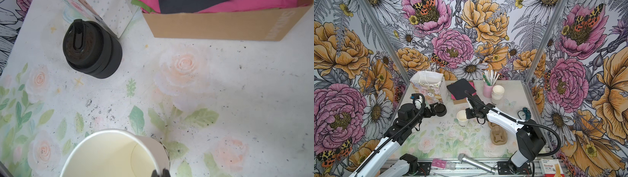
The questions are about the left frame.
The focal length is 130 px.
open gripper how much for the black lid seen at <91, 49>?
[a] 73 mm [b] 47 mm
a
